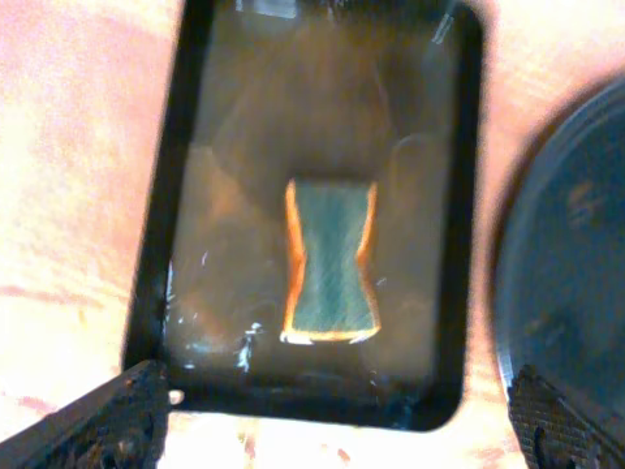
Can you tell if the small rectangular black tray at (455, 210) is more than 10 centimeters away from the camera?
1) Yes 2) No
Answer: 1) Yes
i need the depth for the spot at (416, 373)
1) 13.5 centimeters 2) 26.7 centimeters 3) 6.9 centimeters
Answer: 2) 26.7 centimeters
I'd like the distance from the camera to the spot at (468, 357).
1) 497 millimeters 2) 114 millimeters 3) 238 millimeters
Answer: 3) 238 millimeters
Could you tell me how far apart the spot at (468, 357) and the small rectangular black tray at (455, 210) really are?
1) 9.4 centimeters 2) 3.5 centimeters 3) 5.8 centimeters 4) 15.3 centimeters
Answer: 1) 9.4 centimeters
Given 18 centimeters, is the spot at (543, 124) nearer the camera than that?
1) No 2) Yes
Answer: 1) No
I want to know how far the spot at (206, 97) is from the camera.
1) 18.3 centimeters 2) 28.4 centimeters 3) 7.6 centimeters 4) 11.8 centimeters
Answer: 2) 28.4 centimeters
